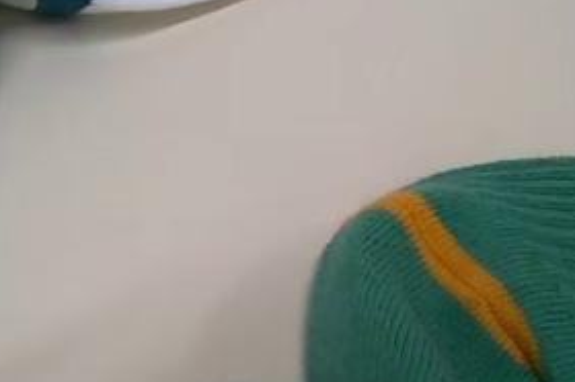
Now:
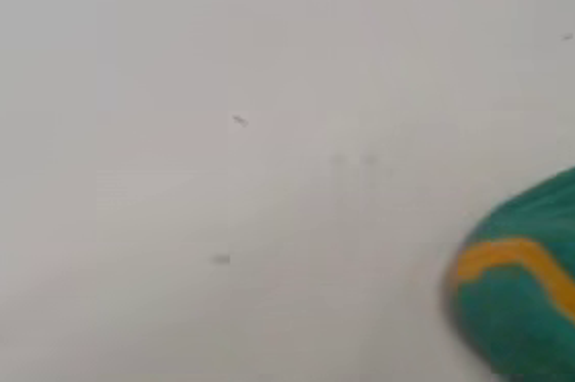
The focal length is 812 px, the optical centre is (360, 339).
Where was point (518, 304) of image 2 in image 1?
moved
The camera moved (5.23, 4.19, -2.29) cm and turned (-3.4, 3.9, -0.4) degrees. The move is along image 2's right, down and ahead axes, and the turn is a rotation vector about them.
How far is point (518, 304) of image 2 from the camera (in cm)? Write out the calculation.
Same point in image 1: it moved, so can't triangulate
Depth by eye: about 11.3 cm
